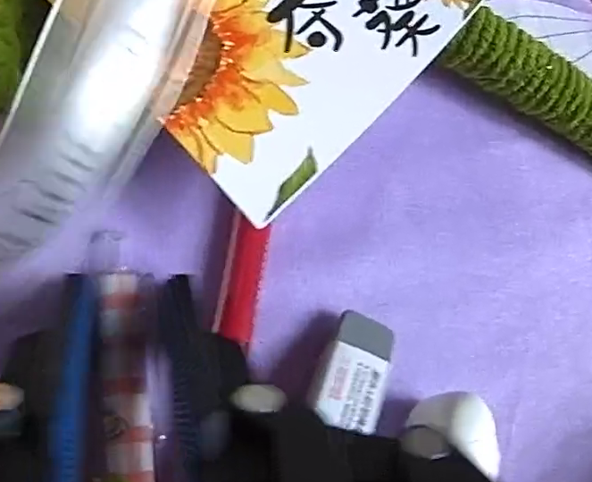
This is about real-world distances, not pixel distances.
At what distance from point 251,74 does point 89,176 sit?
0.047 m

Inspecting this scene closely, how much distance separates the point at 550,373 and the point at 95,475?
0.126 m

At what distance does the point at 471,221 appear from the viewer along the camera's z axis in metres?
0.158

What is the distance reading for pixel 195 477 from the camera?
0.249ft

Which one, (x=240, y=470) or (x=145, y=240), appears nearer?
(x=240, y=470)

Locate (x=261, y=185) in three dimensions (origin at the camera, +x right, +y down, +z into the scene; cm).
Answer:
(-0.7, -1.2, 11.6)

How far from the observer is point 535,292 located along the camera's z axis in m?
0.156

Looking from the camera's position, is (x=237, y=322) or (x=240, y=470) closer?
(x=240, y=470)

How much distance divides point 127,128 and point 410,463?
0.076 m

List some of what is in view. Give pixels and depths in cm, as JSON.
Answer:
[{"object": "gift card", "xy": [319, 26], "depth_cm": 13.1}, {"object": "red pen", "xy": [243, 277], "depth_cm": 12.8}, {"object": "eraser", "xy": [350, 367], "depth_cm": 12.2}, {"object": "pink checked pen", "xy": [131, 456], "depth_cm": 10.4}, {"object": "white correction tape", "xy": [457, 420], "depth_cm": 11.3}]

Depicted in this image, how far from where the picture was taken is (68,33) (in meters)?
0.085

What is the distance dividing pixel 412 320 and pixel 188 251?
6.1cm

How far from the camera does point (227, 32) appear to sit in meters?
0.122

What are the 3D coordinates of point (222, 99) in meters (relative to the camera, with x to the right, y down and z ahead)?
(-0.016, -0.031, 0.118)

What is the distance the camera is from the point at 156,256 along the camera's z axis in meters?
0.130

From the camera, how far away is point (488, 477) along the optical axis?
73 mm

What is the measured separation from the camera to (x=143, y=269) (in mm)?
128

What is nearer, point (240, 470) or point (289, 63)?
point (240, 470)
